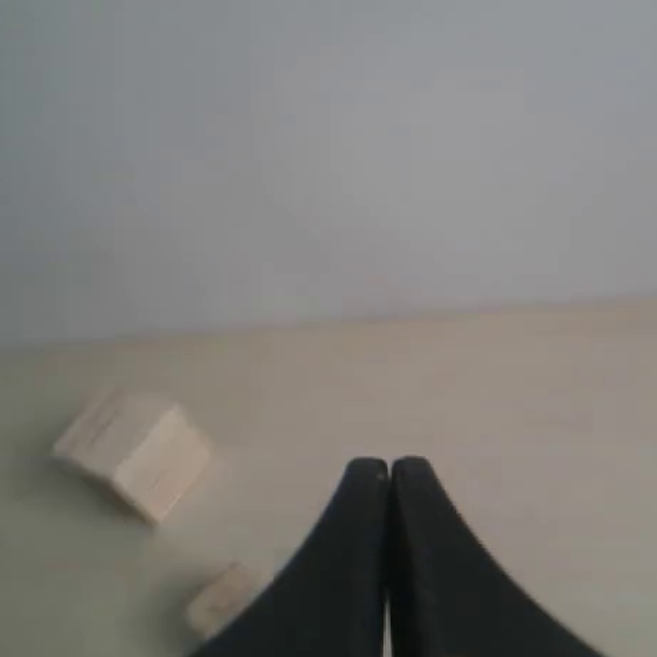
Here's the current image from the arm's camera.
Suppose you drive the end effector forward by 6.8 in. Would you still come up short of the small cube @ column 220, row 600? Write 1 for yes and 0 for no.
1
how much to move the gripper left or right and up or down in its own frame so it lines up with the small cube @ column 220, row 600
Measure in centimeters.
Move 10.8 cm left and 27.4 cm down.
